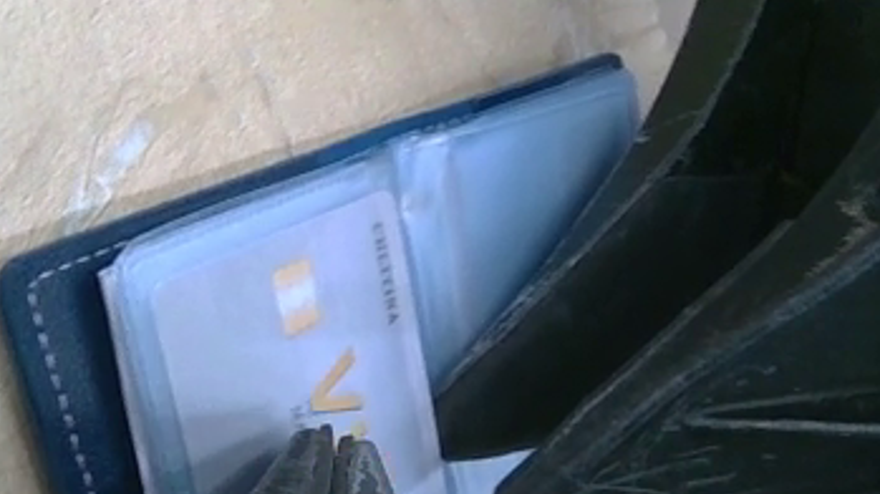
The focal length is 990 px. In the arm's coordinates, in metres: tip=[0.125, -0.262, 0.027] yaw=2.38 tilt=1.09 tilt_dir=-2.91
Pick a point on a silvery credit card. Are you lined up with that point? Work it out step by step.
Silvery credit card: pixel (288, 333)
Going straight down, the gripper lands at: (258, 447)
Gap right in the image ≈ -0.002 m
Gap up in the image ≈ 0.019 m
Image right, in the arm's axes = (cos(yaw), sin(yaw)) = (cos(2.38), sin(2.38)) = (-0.724, 0.690)
Image up, in the arm's axes = (-sin(yaw), cos(yaw)) = (-0.690, -0.724)
Move = gap right · image right + gap up · image up = -0.002 · (-0.724, 0.690) + 0.019 · (-0.690, -0.724) = (-0.012, -0.015) m
New position = tip + move = (0.125, -0.262) + (-0.012, -0.015) = (0.113, -0.277) m
Length of the move = √((-0.012)² + (-0.015)²) = 0.019 m
Lined up (within 0.02 m)? 0.019 < 0.02, so yes
